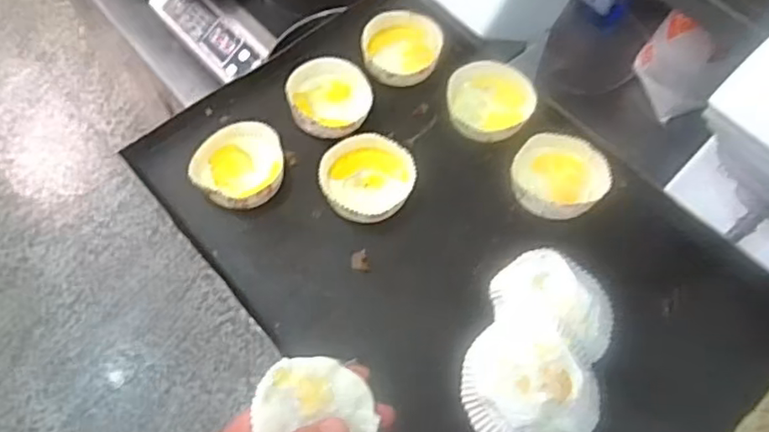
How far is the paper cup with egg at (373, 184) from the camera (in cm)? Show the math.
Opposite edges: (318, 178), (417, 178)
Physical size ≈ 10.4 cm
Size in the image = 417 - 318 = 99 px
Focal length ≈ 610 px
Depth = focal length × physical size / size in the image = 610 × 10.4 / 99 = 64.1 cm
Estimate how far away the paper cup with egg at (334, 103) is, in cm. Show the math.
Opposite edges: (285, 95), (373, 95)
Physical size ≈ 9.9 cm
Size in the image = 373 - 285 = 88 px
Depth = focal length × physical size / size in the image = 610 × 9.9 / 88 = 68.6 cm
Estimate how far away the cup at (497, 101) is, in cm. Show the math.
Opposite edges: (445, 100), (537, 100)
Physical size ≈ 10.2 cm
Size in the image = 537 - 445 = 92 px
Depth = focal length × physical size / size in the image = 610 × 10.2 / 92 = 67.6 cm
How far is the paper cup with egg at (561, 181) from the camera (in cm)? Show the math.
Opposite edges: (509, 176), (612, 176)
Physical size ≈ 10.6 cm
Size in the image = 612 - 509 = 103 px
Depth = focal length × physical size / size in the image = 610 × 10.6 / 103 = 62.8 cm
